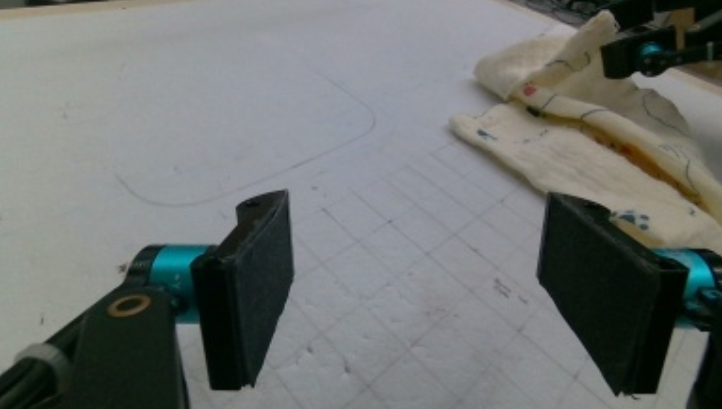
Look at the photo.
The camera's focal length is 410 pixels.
[request] Estimate the distance from the camera to point [672, 204].
[reply] 0.204 m.
[request] How far off is the cloth at [590, 151] from whoever took this picture?
[reply] 0.231 m.
[request] I want to know how far point [413, 317] is from the camera.
[reply] 0.155 m.
[request] Find the depth of point [311, 32].
[reply] 0.341 m.
[request] Verify: point [212, 268] has smaller depth from the camera than point [555, 377]. (yes/no)
[reply] Yes.
[request] Work out which of point [519, 14] and point [63, 276] is closer to the camera.
[reply] Point [63, 276].
[request] How far is the cloth at [590, 151] away from point [212, 268]?
[reply] 0.230 m.
[request] Let me check the distance from point [519, 14] to point [413, 317].
[reply] 0.456 m.
